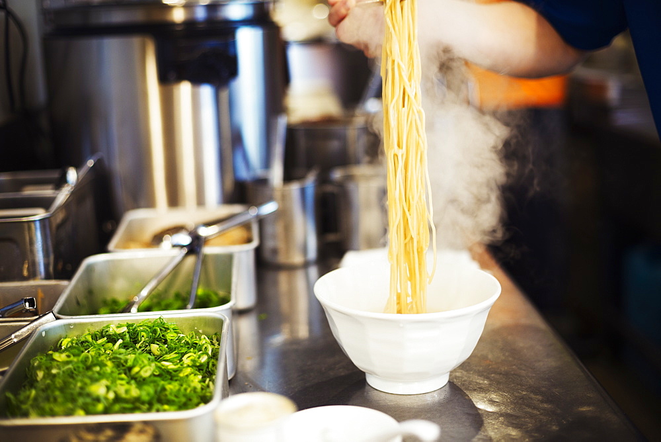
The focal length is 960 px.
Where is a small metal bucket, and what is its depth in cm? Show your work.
Pixel: (287, 221)
Opposite edges: (285, 181), (290, 265)
Size in pixels = sqrt((290 - 285)**2 + (265 - 181)**2) = 84 px
Physical size ~ 11.4 cm
Depth = focal length * physical size / size in pixels = 960 * 11.4 / 84 = 130.3 cm
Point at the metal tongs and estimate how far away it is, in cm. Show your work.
Pixel: (195, 247)
Opposite edges: (121, 312), (273, 201)
Size in pixels = sqrt((273 - 121)**2 + (312 - 201)**2) = 188 px
Physical size ~ 22.7 cm
Depth = focal length * physical size / size in pixels = 960 * 22.7 / 188 = 115.9 cm
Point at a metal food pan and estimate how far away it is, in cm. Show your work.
Pixel: (137, 275)
Opposite edges: (71, 282), (234, 288)
Size in pixels = sqrt((234 - 71)**2 + (288 - 282)**2) = 163 px
Physical size ~ 19.3 cm
Depth = focal length * physical size / size in pixels = 960 * 19.3 / 163 = 113.7 cm
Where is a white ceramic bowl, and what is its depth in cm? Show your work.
Pixel: (406, 334)
Opposite edges: (330, 323), (484, 322)
Size in pixels = sqrt((484 - 330)**2 + (323 - 322)**2) = 154 px
Physical size ~ 14.8 cm
Depth = focal length * physical size / size in pixels = 960 * 14.8 / 154 = 92.3 cm
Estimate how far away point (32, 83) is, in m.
1.428
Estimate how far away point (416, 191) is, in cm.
96.5
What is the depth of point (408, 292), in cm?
100.1
